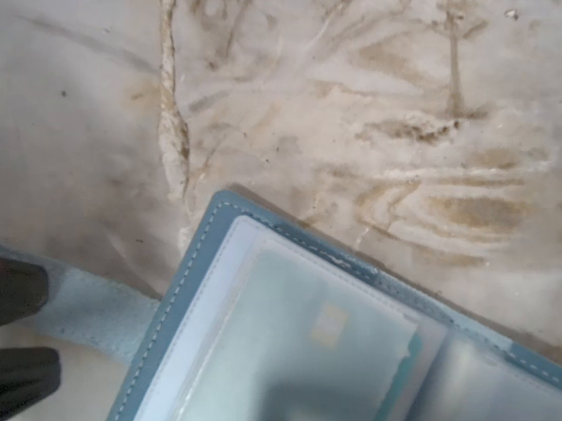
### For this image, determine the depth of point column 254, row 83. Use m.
Roughly 0.136 metres.

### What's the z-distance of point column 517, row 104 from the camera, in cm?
Close to 10.9 centimetres.

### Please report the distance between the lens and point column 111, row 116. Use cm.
That's 15.1 centimetres.

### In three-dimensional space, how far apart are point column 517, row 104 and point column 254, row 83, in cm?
It comes to 8.6 centimetres.

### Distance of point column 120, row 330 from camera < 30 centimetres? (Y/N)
Y

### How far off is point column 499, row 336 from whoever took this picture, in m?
It's roughly 0.099 metres from the lens.

